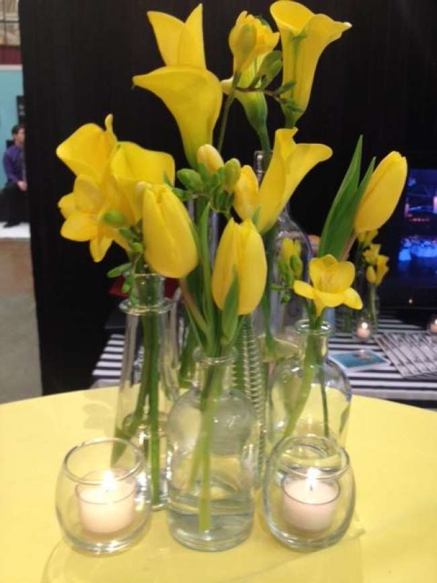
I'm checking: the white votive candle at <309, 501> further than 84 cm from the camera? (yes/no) No
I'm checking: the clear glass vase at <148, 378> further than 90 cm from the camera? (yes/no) No
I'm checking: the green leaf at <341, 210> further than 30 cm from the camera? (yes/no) Yes
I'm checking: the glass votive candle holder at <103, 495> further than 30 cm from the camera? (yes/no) Yes
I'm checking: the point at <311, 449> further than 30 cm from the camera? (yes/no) Yes
